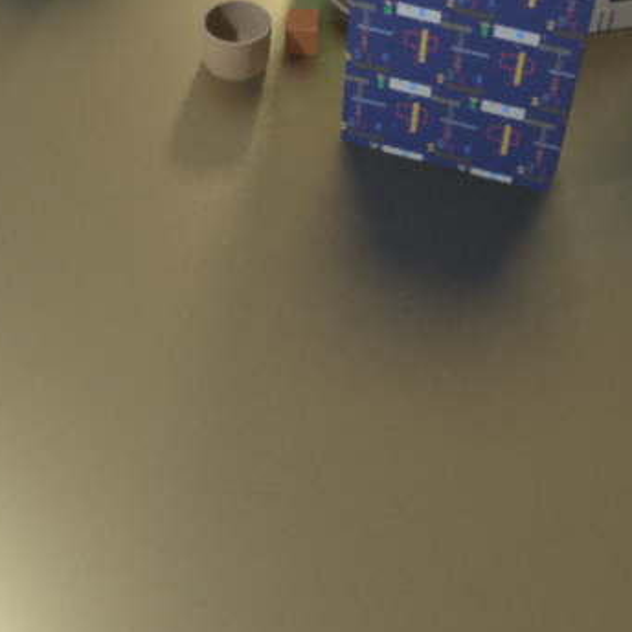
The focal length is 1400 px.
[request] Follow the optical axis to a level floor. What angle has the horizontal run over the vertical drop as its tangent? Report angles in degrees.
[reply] 39°
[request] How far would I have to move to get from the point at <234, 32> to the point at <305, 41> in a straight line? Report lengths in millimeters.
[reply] 49mm
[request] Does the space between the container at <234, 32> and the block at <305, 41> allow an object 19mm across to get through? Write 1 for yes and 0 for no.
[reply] 0
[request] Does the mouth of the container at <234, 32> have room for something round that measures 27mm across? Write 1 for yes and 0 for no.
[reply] 1
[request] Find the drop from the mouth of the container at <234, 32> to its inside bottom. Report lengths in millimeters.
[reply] 24mm
